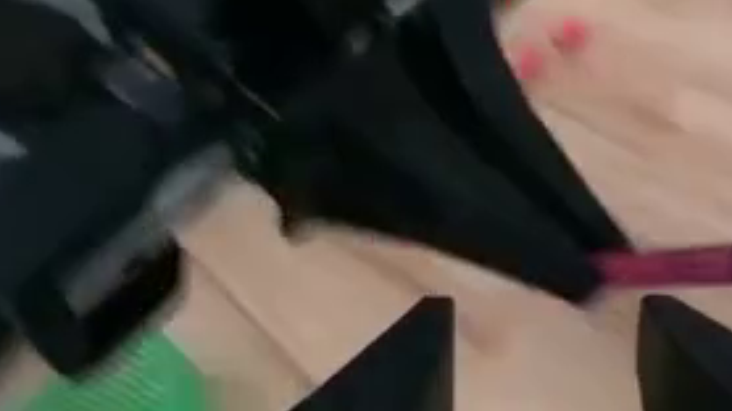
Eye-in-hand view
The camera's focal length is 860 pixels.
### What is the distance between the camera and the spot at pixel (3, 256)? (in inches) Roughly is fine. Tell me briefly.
Maybe 6in.

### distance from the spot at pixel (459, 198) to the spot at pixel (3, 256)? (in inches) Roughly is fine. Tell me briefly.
Roughly 4in in a straight line.

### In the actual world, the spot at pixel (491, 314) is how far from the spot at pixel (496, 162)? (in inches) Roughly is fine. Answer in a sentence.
I'd say 10in.

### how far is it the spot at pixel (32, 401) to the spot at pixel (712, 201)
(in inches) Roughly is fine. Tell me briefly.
Estimated: 16in.

